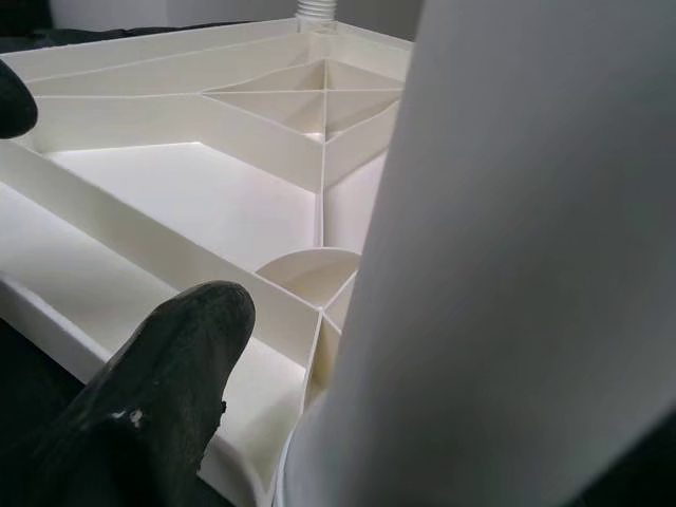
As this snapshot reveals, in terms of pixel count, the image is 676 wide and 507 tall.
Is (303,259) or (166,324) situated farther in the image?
(303,259)

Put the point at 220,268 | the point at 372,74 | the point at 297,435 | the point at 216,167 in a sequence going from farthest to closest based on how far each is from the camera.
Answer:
the point at 372,74, the point at 216,167, the point at 220,268, the point at 297,435

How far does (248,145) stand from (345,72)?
166mm

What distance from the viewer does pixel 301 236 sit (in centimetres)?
19.2

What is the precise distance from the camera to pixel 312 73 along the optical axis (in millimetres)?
360

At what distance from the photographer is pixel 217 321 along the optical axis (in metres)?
0.080

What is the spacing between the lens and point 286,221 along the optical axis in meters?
0.202

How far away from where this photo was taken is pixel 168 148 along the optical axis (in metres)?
0.246

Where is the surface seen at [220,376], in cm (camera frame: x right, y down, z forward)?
(-2.2, 2.3, 7.8)

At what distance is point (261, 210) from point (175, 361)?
0.479 feet

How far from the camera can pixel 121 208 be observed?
172 mm

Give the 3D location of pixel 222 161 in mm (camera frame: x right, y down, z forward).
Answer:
(-67, -50, 245)

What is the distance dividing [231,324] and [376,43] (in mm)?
357

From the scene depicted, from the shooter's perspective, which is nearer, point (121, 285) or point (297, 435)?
point (297, 435)

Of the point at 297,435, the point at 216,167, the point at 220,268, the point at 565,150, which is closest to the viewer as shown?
the point at 565,150

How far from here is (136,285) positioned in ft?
0.533

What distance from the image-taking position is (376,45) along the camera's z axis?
37.8cm

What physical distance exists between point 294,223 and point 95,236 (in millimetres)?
85

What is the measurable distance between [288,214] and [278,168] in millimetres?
43

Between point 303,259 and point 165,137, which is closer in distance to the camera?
point 303,259

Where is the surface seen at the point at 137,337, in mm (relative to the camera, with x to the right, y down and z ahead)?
(-32, 14, 68)

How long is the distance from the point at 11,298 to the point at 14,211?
6.2 centimetres

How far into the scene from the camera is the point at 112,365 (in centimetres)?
6.2
